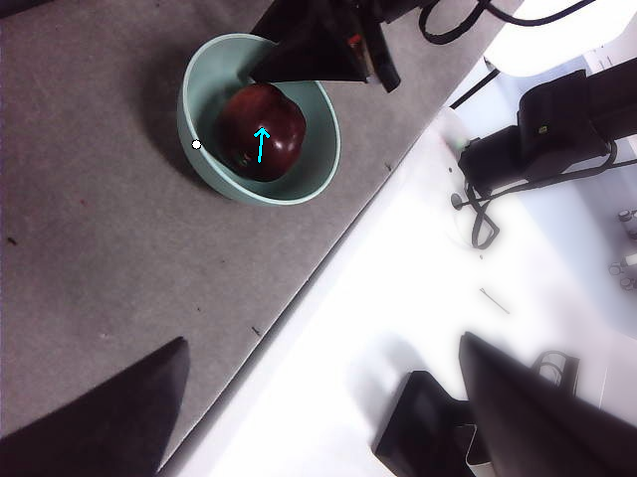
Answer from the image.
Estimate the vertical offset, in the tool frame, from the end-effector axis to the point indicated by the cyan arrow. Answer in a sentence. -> On the wrist cam picture, the point indicated by the cyan arrow is away from where the fingers aim, vertically, by 34 mm up.
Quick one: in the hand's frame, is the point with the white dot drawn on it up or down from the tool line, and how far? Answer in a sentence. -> Viewed through the wrist-mounted camera, the point with the white dot drawn on it is displaced vertically from the gripper's boresight by 30 mm up.
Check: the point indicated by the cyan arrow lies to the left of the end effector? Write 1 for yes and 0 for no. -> 1
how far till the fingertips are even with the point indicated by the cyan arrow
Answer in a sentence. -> Counting only the direction the gripper points, the point indicated by the cyan arrow is ahead of the jaw tips by 206 mm.
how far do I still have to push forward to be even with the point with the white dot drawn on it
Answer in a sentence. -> The approach-axis offset between the TCP and the point with the white dot drawn on it is 167 mm.
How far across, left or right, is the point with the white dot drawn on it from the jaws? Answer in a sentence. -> Laterally, the point with the white dot drawn on it lies away from the gripper tips by 78 mm to the left.
